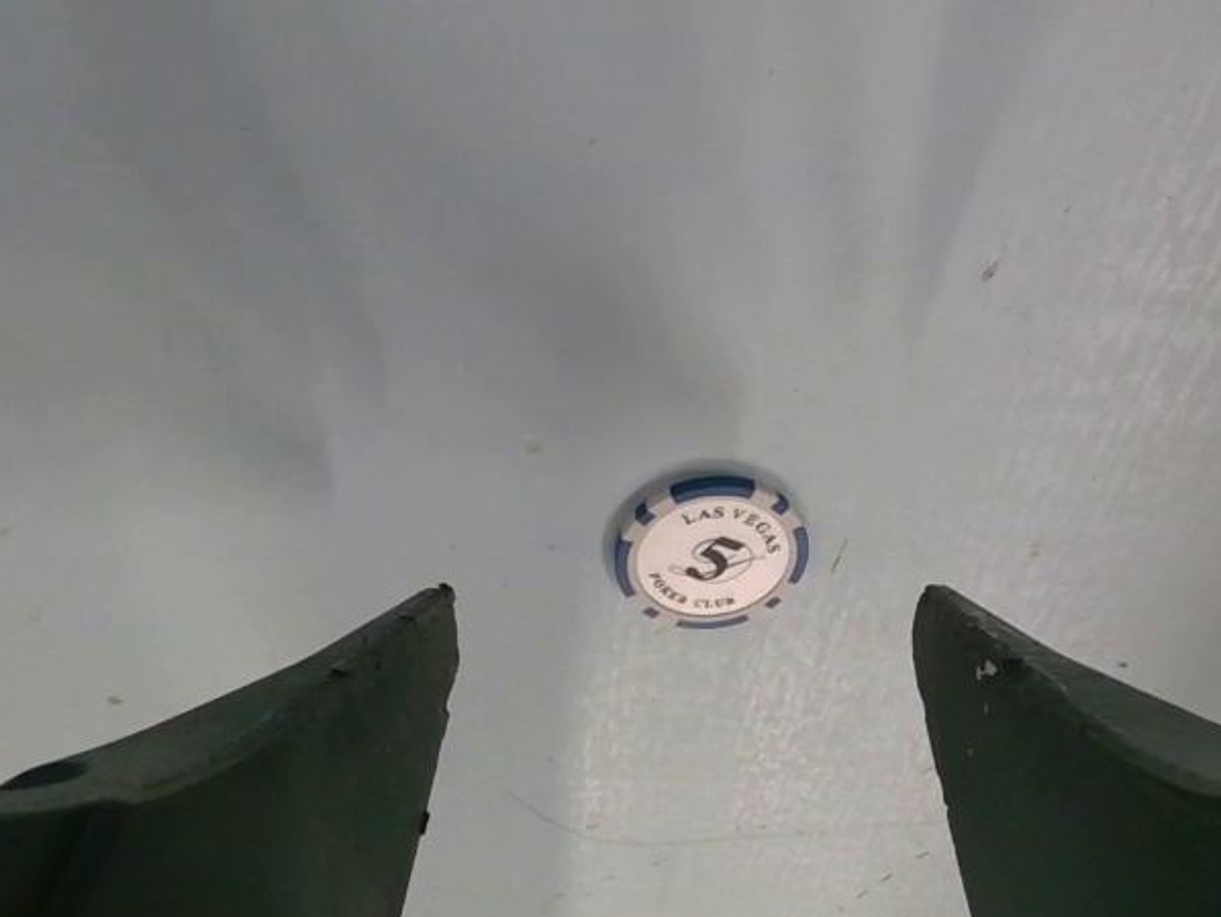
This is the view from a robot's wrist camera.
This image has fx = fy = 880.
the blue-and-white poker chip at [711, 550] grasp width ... 4.1 cm
